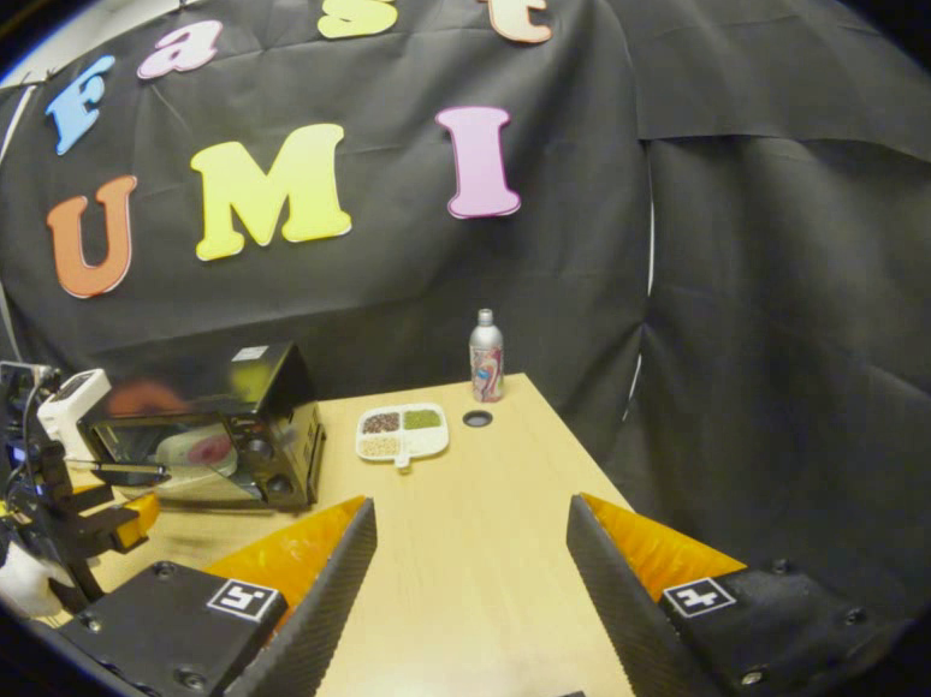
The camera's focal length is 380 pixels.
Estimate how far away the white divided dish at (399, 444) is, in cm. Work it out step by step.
True span ≈ 15.8 cm
Opposite edges: (355, 441), (447, 432)
Apparent span = √((447 - 355)² + (441 - 432)²) = 92 px
Depth = focal length · true span / apparent span = 380 · 15.8 / 92 = 65.3 cm
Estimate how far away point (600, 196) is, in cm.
76.7
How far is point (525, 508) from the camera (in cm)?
46.0
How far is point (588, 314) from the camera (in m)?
0.866
